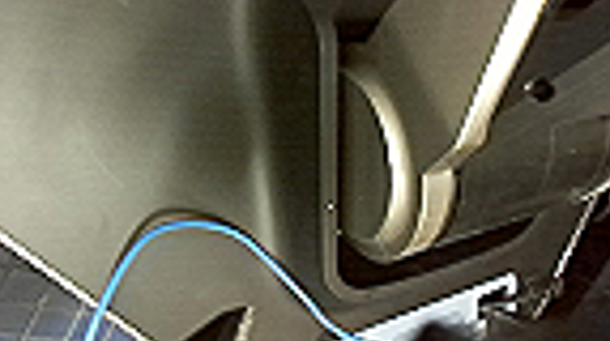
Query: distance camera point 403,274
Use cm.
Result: 29 centimetres
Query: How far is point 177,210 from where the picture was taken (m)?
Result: 0.23 metres
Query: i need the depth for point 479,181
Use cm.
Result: 19 centimetres
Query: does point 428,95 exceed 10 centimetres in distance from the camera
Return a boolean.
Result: true
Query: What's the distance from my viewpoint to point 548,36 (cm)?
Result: 13 centimetres
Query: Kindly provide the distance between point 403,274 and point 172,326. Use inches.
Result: 7 inches
